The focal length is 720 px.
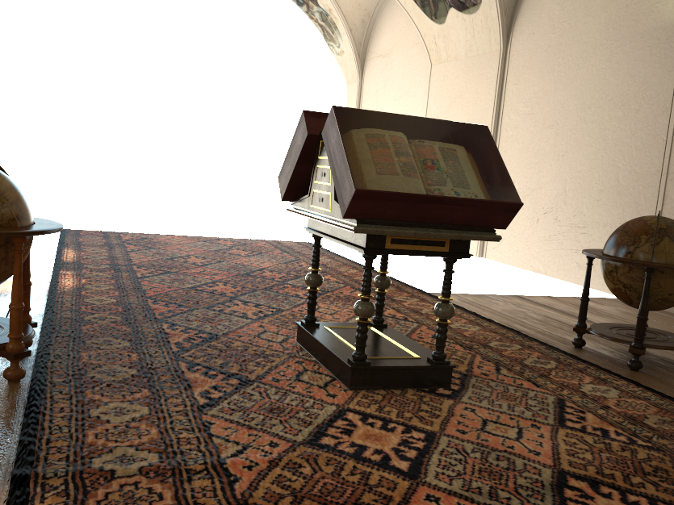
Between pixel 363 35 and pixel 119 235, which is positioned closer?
pixel 119 235

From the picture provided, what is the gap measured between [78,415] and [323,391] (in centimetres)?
159

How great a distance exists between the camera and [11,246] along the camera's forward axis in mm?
4613

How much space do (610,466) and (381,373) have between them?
5.42ft

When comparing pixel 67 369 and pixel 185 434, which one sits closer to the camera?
pixel 185 434

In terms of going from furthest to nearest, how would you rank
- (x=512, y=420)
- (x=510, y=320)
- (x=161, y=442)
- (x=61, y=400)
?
1. (x=510, y=320)
2. (x=512, y=420)
3. (x=61, y=400)
4. (x=161, y=442)

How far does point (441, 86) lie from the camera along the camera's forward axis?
54.4ft

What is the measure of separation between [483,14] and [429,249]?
10.8 m

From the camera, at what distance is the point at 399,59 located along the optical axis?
62.6 feet

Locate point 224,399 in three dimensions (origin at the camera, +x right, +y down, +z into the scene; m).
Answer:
(-0.71, 0.94, 4.55)

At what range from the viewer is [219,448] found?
3.78 m

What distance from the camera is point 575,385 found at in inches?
221

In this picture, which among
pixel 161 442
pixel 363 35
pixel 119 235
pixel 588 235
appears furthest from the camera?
pixel 363 35

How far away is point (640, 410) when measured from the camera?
5104mm

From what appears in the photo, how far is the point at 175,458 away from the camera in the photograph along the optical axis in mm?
3613

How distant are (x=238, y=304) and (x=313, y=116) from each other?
2.68 metres

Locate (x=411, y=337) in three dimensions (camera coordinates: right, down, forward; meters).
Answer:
(0.70, 0.81, 6.76)

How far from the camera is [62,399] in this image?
4.30 meters

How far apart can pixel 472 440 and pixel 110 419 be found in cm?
210

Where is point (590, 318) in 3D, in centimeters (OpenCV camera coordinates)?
(315, 82, 880)

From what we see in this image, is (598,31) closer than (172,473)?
No

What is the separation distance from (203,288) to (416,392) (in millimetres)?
3911

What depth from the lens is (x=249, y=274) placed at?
9589mm
